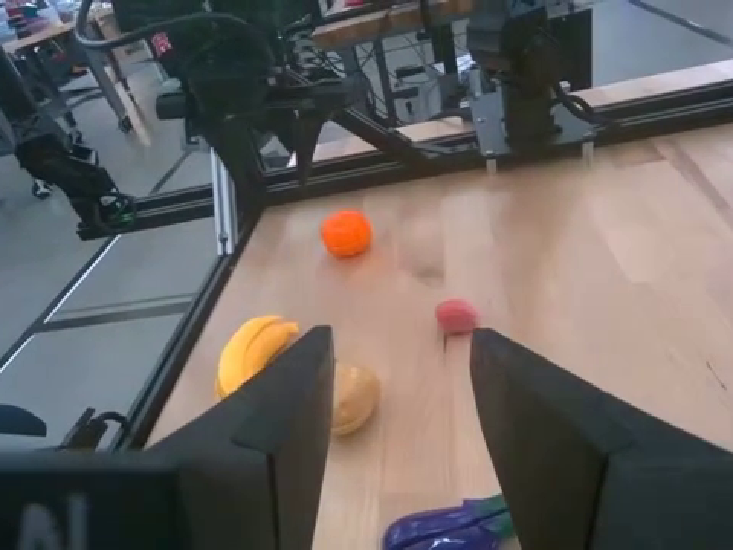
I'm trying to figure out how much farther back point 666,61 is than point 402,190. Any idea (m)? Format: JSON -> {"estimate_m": 2.284}
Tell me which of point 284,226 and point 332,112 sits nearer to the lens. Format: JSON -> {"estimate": "point 332,112"}
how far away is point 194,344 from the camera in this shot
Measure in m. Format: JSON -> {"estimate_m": 0.479}
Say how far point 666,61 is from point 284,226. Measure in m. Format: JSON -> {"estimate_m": 3.175}
